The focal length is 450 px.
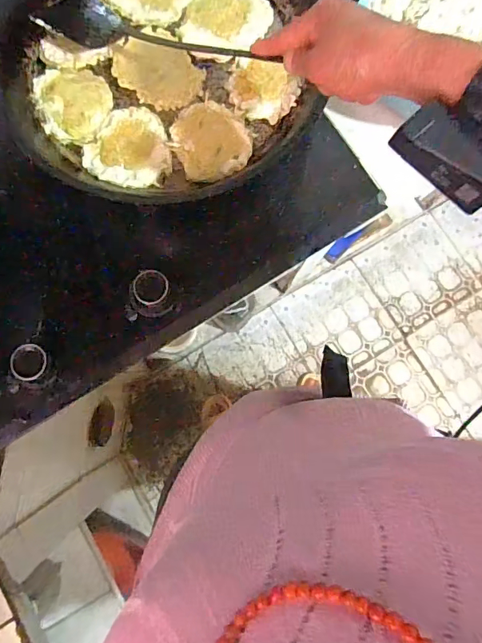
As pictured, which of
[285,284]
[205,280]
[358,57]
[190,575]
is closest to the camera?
[190,575]

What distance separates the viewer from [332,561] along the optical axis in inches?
8.48

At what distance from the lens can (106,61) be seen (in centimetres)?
48.0

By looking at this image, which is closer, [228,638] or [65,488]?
[228,638]

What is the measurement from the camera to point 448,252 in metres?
1.378

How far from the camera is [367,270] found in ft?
4.511

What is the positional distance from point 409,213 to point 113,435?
1054 mm

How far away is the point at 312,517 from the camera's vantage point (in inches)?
9.39

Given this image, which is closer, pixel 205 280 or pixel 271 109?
pixel 271 109

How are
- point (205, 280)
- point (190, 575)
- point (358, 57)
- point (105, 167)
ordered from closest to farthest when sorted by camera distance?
1. point (190, 575)
2. point (358, 57)
3. point (105, 167)
4. point (205, 280)

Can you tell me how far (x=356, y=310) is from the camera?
53.63 inches

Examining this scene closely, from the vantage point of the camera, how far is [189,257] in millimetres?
546

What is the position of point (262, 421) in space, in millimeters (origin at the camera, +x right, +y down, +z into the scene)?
(17, 79, 372)

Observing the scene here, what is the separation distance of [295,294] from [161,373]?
18.25 inches

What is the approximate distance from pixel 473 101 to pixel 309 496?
0.823 ft

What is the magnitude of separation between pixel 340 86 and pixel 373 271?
112.0 centimetres

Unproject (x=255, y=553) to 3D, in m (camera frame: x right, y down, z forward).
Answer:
(0.007, 0.113, 0.234)

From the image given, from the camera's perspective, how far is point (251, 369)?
1358 millimetres

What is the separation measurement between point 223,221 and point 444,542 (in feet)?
1.369

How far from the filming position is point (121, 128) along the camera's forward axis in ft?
1.534

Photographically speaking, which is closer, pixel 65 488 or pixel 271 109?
pixel 271 109

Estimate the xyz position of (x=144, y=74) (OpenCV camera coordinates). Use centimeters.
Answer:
(-10.7, -27.4, 47.2)

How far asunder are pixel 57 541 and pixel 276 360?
739 millimetres
